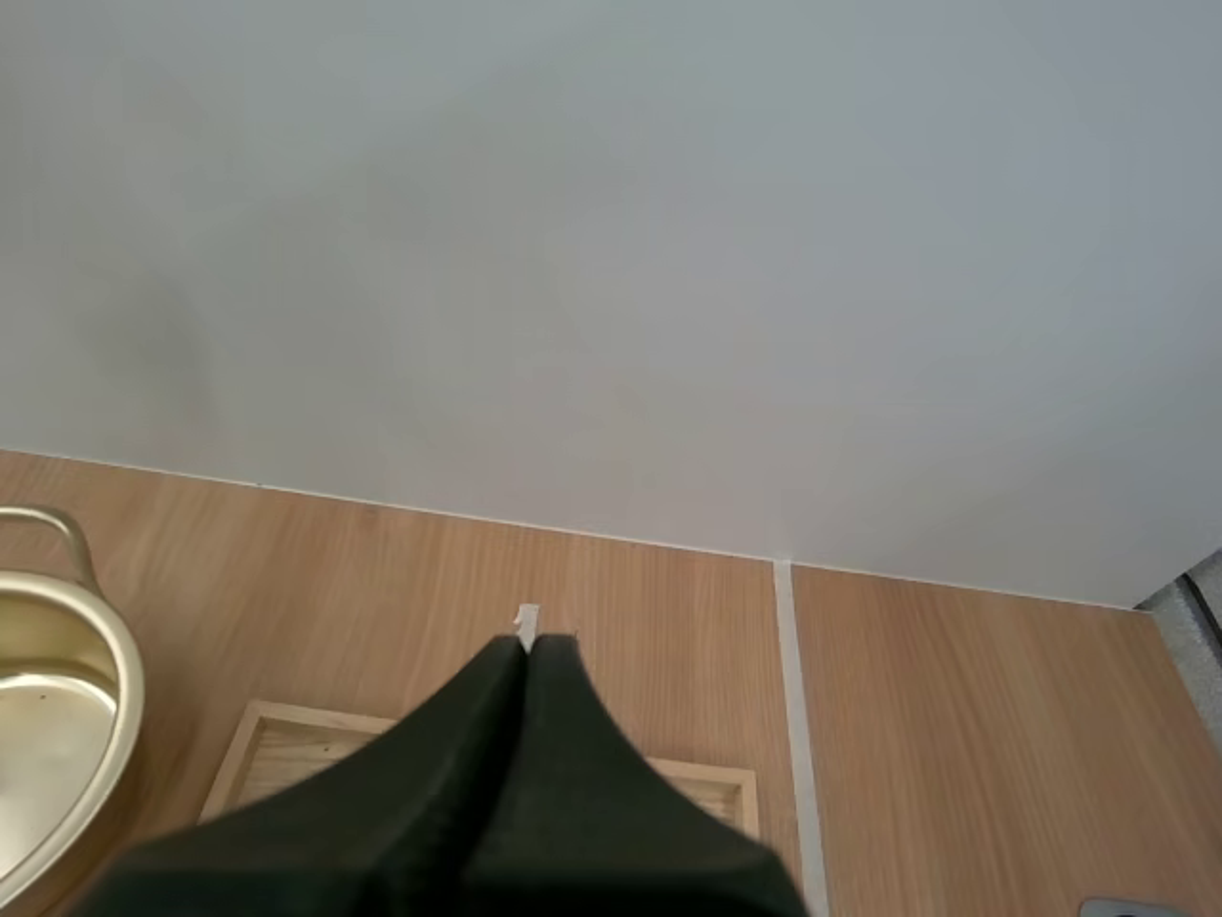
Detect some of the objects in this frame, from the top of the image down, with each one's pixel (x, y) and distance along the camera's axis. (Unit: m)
gold metal pot: [73, 688]; 0.374 m
wooden tray: [273, 747]; 0.368 m

